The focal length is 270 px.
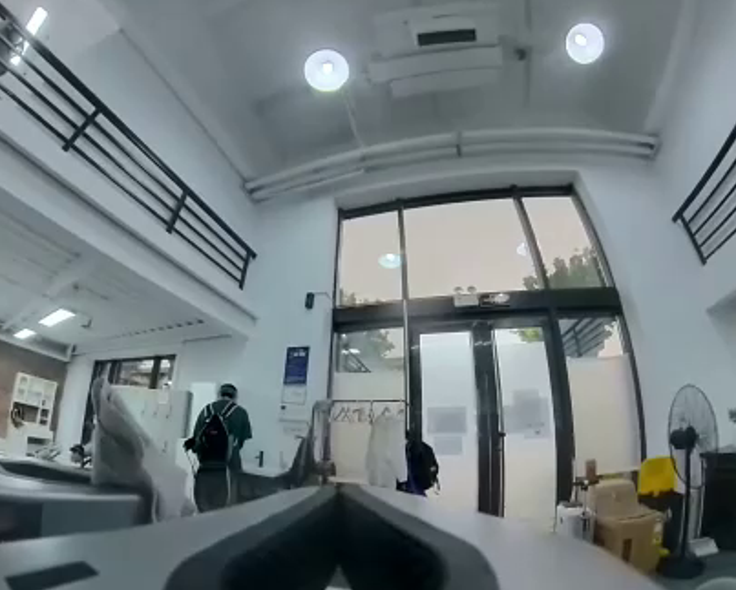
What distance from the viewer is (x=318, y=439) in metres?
2.476

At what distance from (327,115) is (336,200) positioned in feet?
4.351

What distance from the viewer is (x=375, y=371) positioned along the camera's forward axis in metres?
3.039

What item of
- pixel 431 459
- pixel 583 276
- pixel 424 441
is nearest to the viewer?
pixel 431 459

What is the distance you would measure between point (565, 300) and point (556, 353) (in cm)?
63.9

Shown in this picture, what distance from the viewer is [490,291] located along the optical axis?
316.5 centimetres

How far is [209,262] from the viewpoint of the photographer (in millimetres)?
3007

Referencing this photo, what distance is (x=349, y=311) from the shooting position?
3396 mm

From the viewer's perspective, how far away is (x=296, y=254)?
12.232ft

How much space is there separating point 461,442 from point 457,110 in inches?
171.15

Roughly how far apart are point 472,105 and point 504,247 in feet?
7.011

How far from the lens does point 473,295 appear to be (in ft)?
10.274

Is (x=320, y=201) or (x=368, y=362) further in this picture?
(x=320, y=201)

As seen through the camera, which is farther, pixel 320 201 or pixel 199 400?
pixel 320 201

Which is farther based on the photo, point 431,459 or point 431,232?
point 431,232

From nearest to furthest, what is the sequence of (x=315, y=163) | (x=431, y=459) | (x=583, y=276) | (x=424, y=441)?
1. (x=431, y=459)
2. (x=424, y=441)
3. (x=583, y=276)
4. (x=315, y=163)

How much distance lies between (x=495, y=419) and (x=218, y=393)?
2.972 metres

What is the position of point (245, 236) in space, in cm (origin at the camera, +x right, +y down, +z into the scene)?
(-175.6, -90.0, 384.0)

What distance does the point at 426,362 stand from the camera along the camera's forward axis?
116.35 inches

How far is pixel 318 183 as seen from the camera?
155.94 inches

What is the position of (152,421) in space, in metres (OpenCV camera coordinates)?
(-2.731, 1.500, 2.638)

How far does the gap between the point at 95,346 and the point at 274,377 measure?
446.7 cm

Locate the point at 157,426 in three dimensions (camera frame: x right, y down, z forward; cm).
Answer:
(-259.8, 153.6, 258.2)
